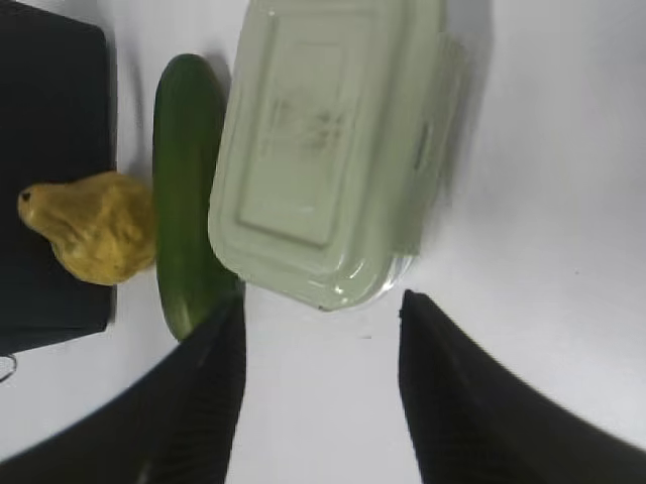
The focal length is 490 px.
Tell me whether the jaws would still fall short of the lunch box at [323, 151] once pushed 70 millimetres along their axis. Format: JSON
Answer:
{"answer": true}
